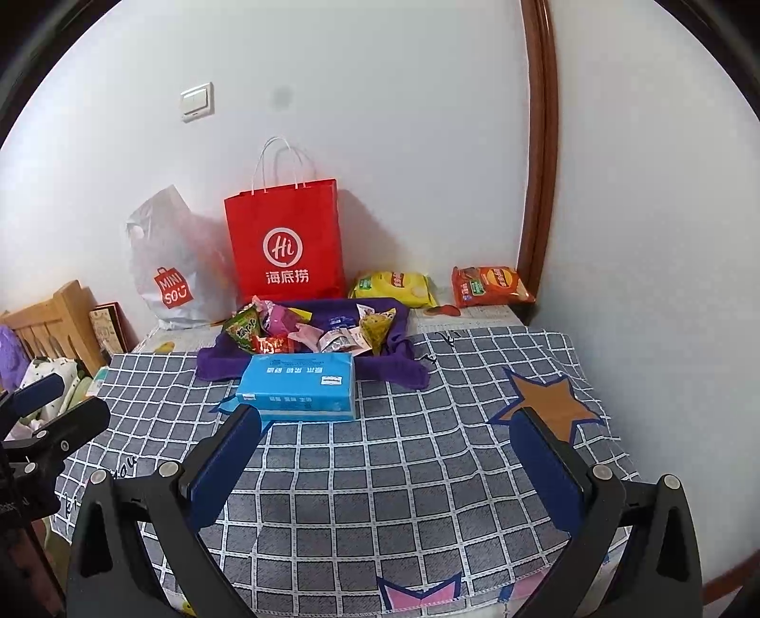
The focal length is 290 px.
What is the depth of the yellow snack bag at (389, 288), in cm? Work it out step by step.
True size ~ 16.8 cm
Endpoints: (353, 287), (429, 290)
Size in pixels = sqrt((429 - 353)**2 + (290 - 287)**2) = 76 px
Depth = focal length * true size / size in pixels = 290 * 16.8 / 76 = 64.1 cm
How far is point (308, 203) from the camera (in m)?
0.500
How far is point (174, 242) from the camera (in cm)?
46.1
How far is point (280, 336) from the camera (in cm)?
47.5
